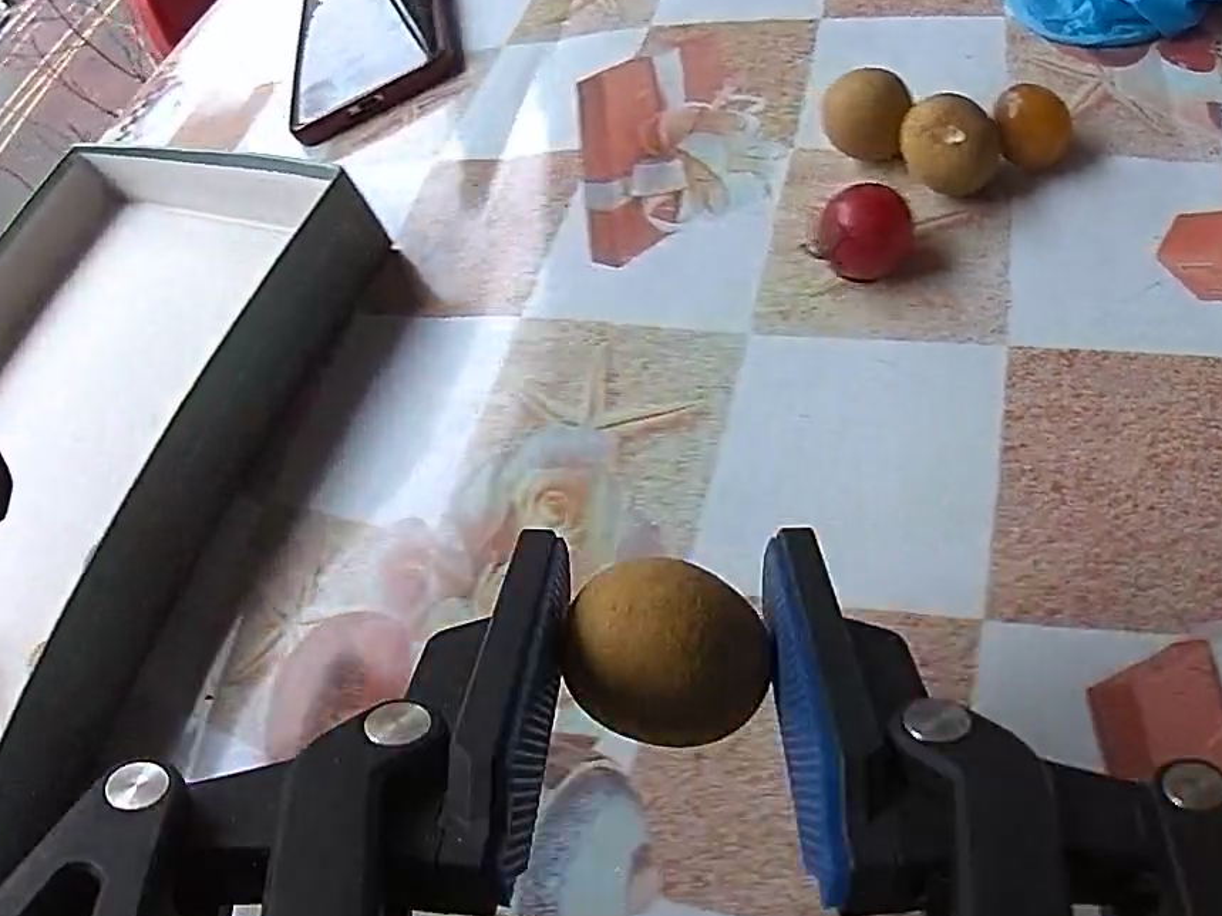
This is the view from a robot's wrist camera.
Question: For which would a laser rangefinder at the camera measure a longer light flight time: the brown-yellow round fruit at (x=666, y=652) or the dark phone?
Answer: the dark phone

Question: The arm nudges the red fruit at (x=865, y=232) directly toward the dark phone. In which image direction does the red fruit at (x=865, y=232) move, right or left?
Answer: left

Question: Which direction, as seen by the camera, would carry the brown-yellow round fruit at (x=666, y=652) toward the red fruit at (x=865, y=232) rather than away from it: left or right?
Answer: right

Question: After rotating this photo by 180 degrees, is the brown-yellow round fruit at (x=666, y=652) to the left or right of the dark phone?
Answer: left

